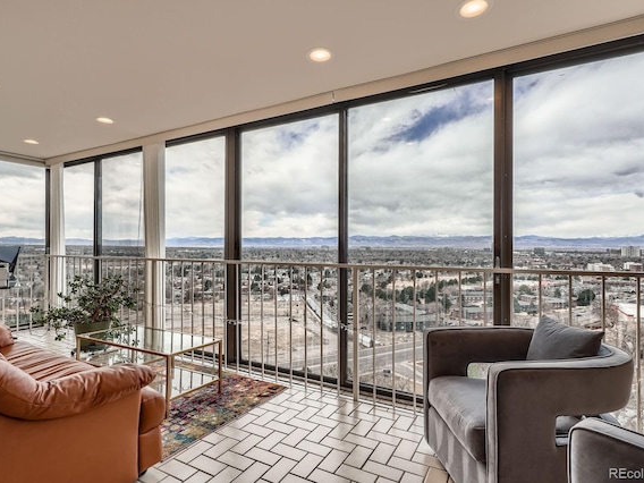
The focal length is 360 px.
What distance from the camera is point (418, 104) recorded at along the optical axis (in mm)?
2837

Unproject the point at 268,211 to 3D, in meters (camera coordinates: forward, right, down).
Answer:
(3.53, -0.53, -0.30)

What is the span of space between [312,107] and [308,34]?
947 mm

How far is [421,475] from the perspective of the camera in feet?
6.01

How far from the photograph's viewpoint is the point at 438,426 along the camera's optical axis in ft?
6.07

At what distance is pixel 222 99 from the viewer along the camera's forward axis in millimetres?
3082

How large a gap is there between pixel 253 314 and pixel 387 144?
1.97 metres

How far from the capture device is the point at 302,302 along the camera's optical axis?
3.15m

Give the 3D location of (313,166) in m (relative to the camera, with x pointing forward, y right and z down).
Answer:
(3.27, -0.08, -0.69)

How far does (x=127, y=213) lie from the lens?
450 centimetres

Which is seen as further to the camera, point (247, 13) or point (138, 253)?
point (138, 253)

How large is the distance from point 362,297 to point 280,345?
950 millimetres

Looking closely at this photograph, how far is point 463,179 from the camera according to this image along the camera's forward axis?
2.64 m

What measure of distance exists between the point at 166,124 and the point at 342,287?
8.23 ft

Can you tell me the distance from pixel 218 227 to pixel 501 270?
2.76 m

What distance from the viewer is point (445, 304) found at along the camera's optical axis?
2631mm

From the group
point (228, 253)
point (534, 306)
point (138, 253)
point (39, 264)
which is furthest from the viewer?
point (39, 264)

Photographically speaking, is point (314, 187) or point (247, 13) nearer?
point (247, 13)

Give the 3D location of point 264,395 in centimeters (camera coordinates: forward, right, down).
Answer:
(280, -45, 120)

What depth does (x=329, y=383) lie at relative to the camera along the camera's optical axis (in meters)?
3.08

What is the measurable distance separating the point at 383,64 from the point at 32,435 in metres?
2.75

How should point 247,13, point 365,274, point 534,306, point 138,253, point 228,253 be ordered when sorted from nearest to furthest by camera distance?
point 247,13, point 534,306, point 365,274, point 228,253, point 138,253

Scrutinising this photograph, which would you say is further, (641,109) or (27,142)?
(27,142)
